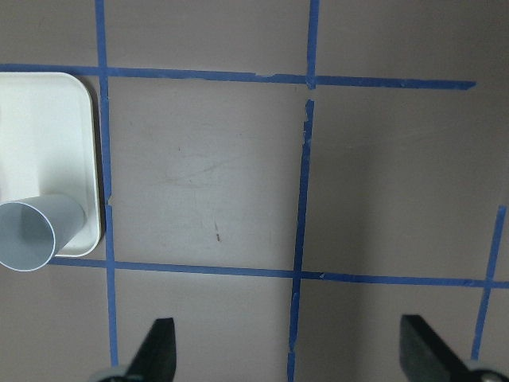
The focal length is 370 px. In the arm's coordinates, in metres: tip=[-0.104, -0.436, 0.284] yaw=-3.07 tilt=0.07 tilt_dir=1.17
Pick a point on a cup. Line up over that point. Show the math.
Cup: at (37, 226)
Going straight down, the gripper lands at: (275, 198)
Offset right in the picture ~ -0.287 m
Offset up in the picture ~ -0.026 m
Picture right, in the arm's axes = (cos(yaw), sin(yaw)) = (cos(-3.07), sin(-3.07)) = (-0.997, -0.072)
Picture up, in the arm's axes = (-sin(yaw), cos(yaw)) = (0.072, -0.997)
Move = offset right * picture right + offset up * picture up = -0.287 * (-0.997, -0.072) + (-0.026) * (0.072, -0.997) = (0.284, 0.047) m
Target = tip + move = (-0.104, -0.436) + (0.284, 0.047) = (0.180, -0.389) m
Length of the move = sqrt(0.284**2 + 0.047**2) = 0.288 m
Already lined up (within 0.02 m)? 0.288 >= 0.02, so no
